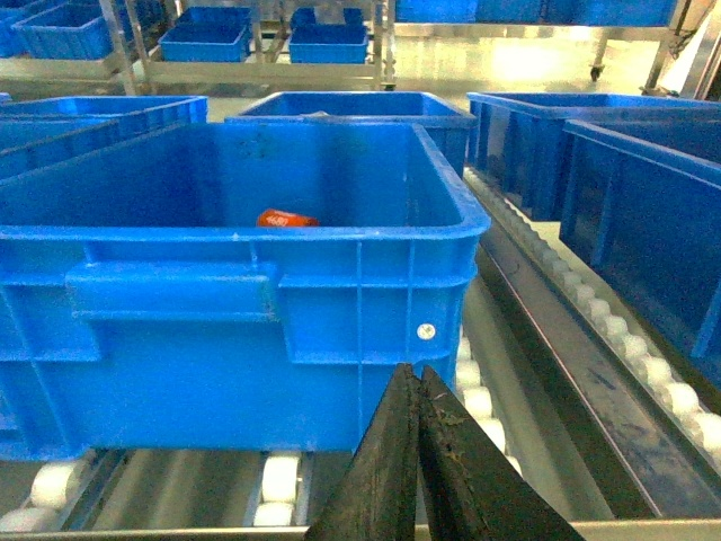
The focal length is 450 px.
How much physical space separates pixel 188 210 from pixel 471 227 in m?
0.476

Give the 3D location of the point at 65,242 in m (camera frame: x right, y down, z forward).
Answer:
(-0.149, -0.018, 0.223)

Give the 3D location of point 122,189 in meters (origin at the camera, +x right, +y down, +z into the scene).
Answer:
(-0.245, -0.090, 0.450)

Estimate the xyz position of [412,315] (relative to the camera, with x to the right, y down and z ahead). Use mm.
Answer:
(24, 19, 243)

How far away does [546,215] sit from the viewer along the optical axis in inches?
27.51

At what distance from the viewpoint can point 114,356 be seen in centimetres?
25.7

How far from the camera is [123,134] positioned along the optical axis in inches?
25.56

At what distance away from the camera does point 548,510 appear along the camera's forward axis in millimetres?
65

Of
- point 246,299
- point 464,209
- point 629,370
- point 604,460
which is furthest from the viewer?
point 629,370

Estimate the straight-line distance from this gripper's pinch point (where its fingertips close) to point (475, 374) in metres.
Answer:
0.300

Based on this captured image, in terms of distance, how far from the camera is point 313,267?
227 millimetres

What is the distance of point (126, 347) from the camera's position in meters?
0.253

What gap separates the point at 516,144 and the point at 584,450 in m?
0.579

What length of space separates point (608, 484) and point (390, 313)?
0.192 m

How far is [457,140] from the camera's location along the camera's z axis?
25.29 inches

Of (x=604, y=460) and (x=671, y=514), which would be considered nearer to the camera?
(x=671, y=514)

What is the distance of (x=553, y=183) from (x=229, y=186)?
0.473 metres

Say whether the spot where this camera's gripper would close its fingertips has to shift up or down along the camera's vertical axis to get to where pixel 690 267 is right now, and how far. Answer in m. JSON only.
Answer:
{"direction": "up", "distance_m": 0.034}

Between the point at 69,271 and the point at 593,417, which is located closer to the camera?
the point at 69,271

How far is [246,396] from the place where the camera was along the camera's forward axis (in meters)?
0.271

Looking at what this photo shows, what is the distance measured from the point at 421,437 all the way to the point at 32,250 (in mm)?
234

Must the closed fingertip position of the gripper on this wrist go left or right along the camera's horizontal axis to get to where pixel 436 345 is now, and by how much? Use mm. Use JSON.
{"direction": "right", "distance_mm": 30}

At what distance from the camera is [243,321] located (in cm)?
24.2

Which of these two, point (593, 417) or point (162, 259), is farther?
point (593, 417)

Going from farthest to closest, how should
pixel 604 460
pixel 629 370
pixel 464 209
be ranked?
pixel 629 370 > pixel 604 460 > pixel 464 209

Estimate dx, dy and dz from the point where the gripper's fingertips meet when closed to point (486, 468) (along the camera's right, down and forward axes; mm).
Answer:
(10, 7, -30)

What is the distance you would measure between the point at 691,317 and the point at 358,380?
0.334m
